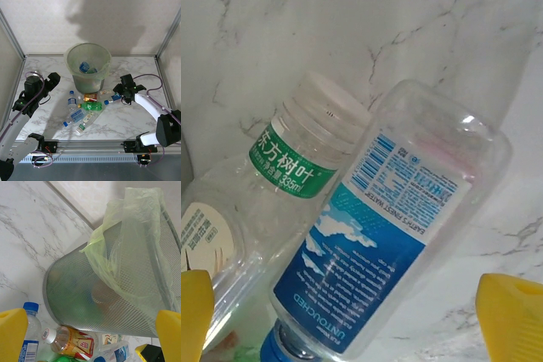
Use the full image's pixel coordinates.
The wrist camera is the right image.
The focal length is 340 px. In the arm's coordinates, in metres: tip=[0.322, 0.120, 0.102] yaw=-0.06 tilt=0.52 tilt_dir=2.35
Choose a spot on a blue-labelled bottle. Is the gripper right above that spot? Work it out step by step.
Blue-labelled bottle: pixel (386, 218)
Going straight down, the gripper lands at: (382, 249)
Error right in the picture ≈ 0.001 m
Error up in the picture ≈ 0.012 m
Picture right, in the arm's axes = (cos(yaw), sin(yaw)) = (cos(-0.06), sin(-0.06)) = (0.998, -0.060)
Picture up, in the arm's axes = (-sin(yaw), cos(yaw)) = (0.060, 0.998)
Move = error right × picture right + error up × picture up = 0.001 × (0.998, -0.060) + 0.012 × (0.060, 0.998) = (0.002, 0.012) m
New position = tip + move = (0.322, 0.120) + (0.002, 0.012) = (0.324, 0.132) m
Length of the move = √(0.002² + 0.012²) = 0.012 m
Lined up (within 0.02 m)? 0.012 < 0.02, so yes
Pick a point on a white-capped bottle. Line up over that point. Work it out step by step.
White-capped bottle: pixel (268, 193)
Going straight down, the gripper lands at: (382, 249)
Error right in the picture ≈ -0.053 m
Error up in the picture ≈ 0.017 m
Picture right, in the arm's axes = (cos(yaw), sin(yaw)) = (cos(-0.06), sin(-0.06)) = (0.998, -0.060)
Picture up, in the arm's axes = (-sin(yaw), cos(yaw)) = (0.060, 0.998)
Move = error right × picture right + error up × picture up = -0.053 × (0.998, -0.060) + 0.017 × (0.060, 0.998) = (-0.052, 0.020) m
New position = tip + move = (0.322, 0.120) + (-0.052, 0.020) = (0.270, 0.140) m
Length of the move = √((-0.052)² + 0.020²) = 0.056 m
Lined up before moving (within 0.02 m)? 0.056 ≥ 0.02, so no
